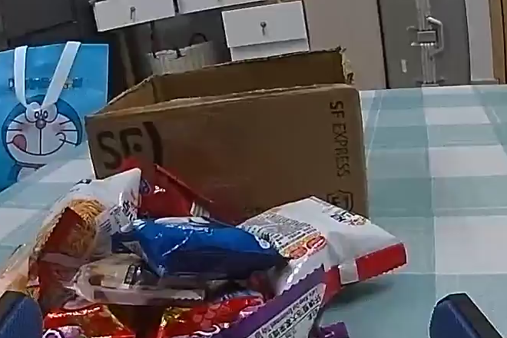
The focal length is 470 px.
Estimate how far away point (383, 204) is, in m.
0.390
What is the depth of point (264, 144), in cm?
34.7
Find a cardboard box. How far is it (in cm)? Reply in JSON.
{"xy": [263, 132], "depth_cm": 34.4}
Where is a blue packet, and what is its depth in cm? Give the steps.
Position in the image: (177, 246)
Endpoints: (195, 278), (200, 219)
Size in the image = √((200 - 195)² + (278 - 219)²) = 59 px
Actual size ≈ 3.0 cm
Depth = focal length × actual size / size in the image = 470 × 3.0 / 59 = 23.9 cm
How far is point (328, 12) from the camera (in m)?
1.995
